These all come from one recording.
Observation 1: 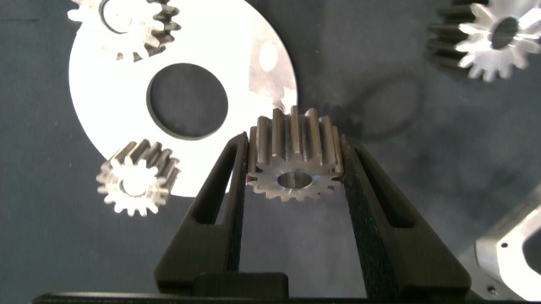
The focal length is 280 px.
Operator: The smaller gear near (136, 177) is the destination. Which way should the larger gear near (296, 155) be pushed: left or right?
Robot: left
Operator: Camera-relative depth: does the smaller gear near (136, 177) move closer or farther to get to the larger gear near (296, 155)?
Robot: closer
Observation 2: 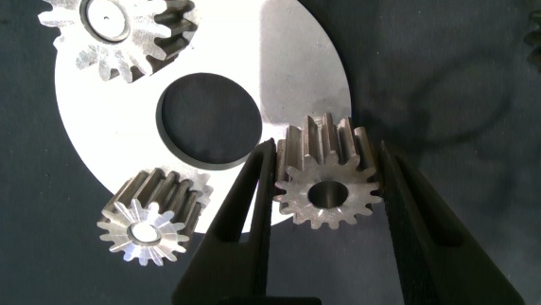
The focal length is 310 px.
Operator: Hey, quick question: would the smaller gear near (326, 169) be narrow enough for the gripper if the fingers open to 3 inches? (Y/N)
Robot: Y
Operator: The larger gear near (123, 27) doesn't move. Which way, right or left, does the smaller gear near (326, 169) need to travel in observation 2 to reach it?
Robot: left
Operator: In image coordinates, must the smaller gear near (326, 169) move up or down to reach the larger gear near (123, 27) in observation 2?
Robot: up
